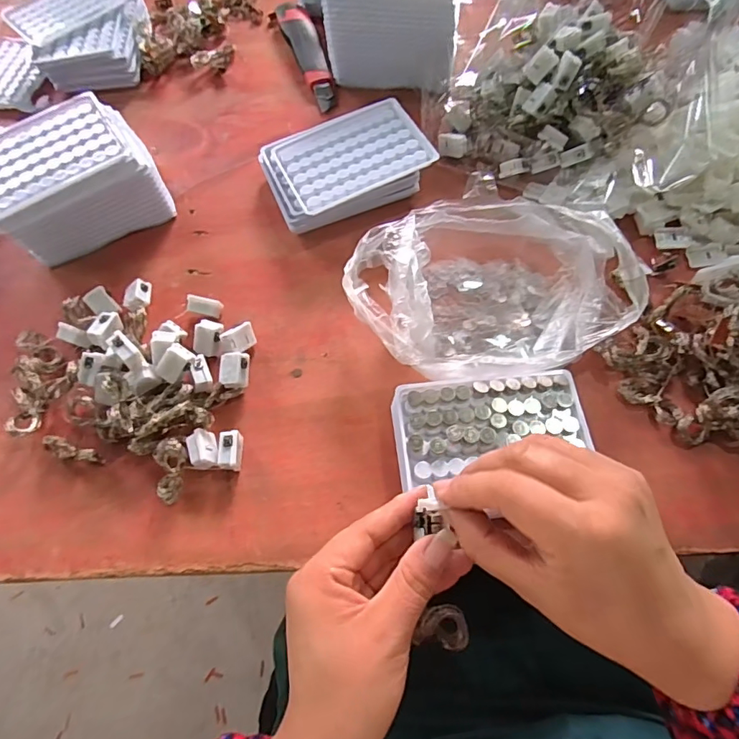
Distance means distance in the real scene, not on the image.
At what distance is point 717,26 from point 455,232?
27.4cm

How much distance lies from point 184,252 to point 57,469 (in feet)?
0.70

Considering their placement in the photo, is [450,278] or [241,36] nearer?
[450,278]

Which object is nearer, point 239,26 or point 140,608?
point 239,26

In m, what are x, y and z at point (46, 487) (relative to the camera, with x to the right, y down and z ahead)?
(-0.240, 0.088, 0.363)

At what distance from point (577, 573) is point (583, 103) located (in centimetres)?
41.0

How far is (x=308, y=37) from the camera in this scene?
0.56m

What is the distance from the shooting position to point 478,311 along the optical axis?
412 millimetres

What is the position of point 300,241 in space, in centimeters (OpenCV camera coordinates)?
(-6.3, -11.9, 45.2)

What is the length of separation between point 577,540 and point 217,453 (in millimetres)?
249

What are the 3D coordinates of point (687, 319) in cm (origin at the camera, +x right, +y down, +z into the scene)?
(26.4, -4.1, 40.5)

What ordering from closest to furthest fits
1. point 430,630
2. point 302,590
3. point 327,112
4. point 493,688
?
point 302,590 < point 430,630 < point 493,688 < point 327,112

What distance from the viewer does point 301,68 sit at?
21.56 inches

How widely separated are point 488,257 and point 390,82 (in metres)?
0.24

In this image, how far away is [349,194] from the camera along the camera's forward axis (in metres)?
0.43

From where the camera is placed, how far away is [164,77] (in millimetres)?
557

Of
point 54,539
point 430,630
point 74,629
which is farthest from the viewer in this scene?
point 74,629

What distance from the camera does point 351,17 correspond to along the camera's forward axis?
0.48 metres

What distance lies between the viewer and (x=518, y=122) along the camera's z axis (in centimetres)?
44.2

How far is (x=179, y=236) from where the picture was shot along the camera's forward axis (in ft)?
1.51

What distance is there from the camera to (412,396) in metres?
0.35

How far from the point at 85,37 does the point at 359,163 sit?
360 mm

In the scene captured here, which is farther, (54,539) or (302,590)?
(54,539)
